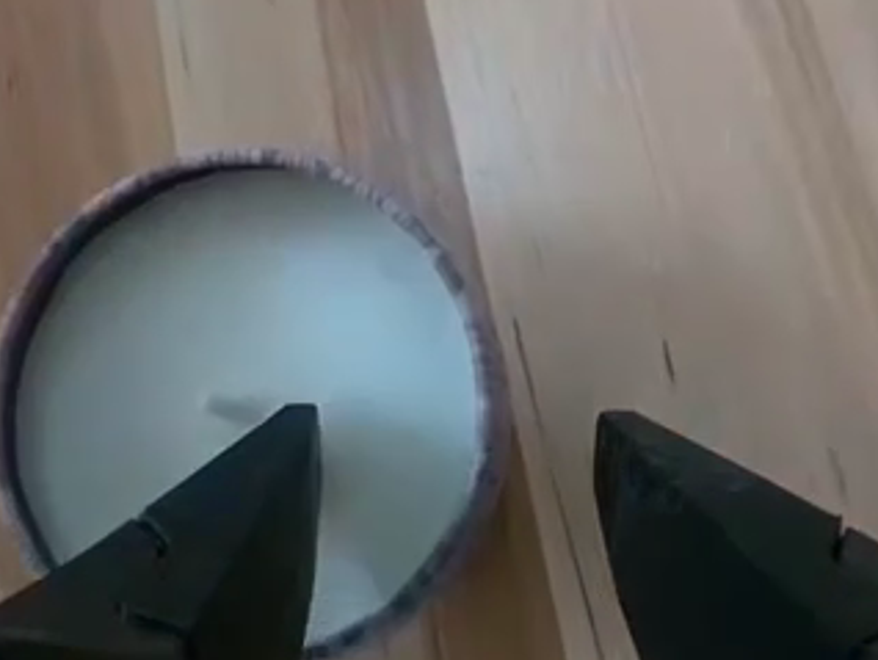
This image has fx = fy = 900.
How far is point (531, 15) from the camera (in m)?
0.143
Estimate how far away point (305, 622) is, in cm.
9.5
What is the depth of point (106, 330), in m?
0.110
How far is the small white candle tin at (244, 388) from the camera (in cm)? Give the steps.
Real size ~ 6.1 cm
Edges: (9, 306), (496, 476)
Size in pixels = sqrt((496 - 9)**2 + (476 - 306)**2) = 516 px
Depth = focal length * real size / size in pixels = 900 * 6.1 / 516 = 10.6 cm
